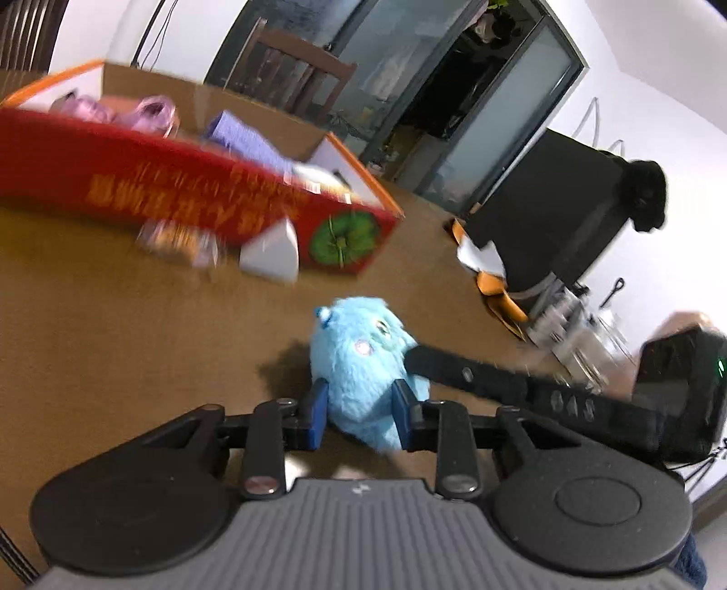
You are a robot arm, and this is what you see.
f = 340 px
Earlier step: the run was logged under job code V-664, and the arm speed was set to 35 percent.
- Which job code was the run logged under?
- The run was logged under job code V-664.
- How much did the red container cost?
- The photo can't show that.
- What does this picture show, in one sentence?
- It shows a robot gripper at a soft blue toy on a tabletop, with an open red box of items behind it.
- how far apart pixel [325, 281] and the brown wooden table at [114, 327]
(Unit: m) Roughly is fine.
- 0.17 metres.
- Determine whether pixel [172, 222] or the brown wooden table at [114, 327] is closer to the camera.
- The brown wooden table at [114, 327].
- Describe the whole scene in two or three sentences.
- A black two-fingered gripper reaches over a brown table towards a light-blue plush toy. Behind the toy is a red box with its top open and several items inside, with a white cone-shaped object and a clear packet in front of it. A wooden chair back, glass panels and a white wall are in the background.
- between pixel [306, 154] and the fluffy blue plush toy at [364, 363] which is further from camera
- Pixel [306, 154].
